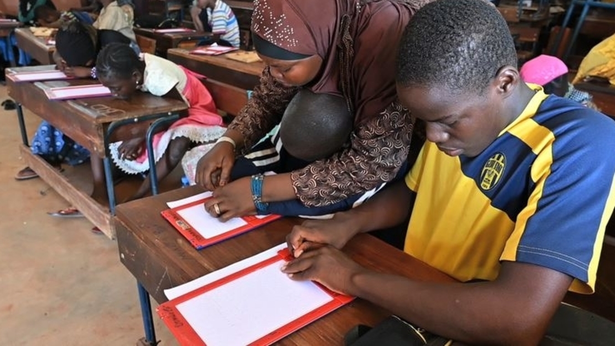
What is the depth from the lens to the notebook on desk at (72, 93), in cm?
236.7
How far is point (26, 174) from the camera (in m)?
3.207
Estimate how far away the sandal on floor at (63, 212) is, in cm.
275.2
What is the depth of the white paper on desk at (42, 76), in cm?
265.8
